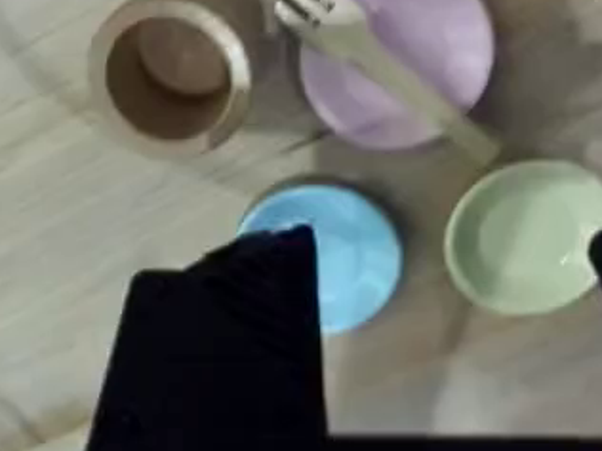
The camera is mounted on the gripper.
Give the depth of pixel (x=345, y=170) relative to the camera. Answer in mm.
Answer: That's 314 mm.
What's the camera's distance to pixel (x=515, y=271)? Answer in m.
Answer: Roughly 0.332 m.
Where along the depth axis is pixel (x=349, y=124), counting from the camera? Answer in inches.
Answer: 11.6 in.
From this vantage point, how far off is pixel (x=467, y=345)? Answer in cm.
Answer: 35.6 cm or so.
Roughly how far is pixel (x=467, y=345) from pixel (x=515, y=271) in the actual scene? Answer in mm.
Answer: I get 49 mm.
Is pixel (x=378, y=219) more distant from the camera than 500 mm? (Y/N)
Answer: N
